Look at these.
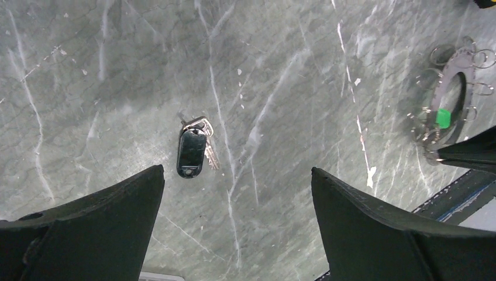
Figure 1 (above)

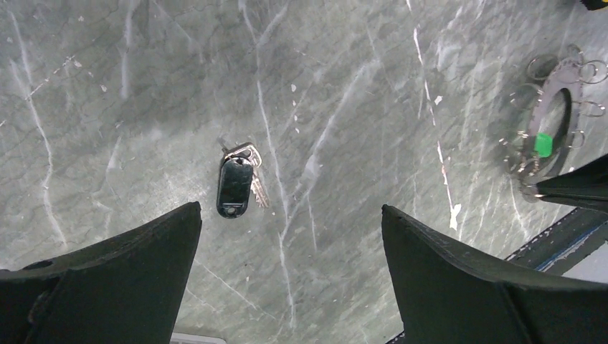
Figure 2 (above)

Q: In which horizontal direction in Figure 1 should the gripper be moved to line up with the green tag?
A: right
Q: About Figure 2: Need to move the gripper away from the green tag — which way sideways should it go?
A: left
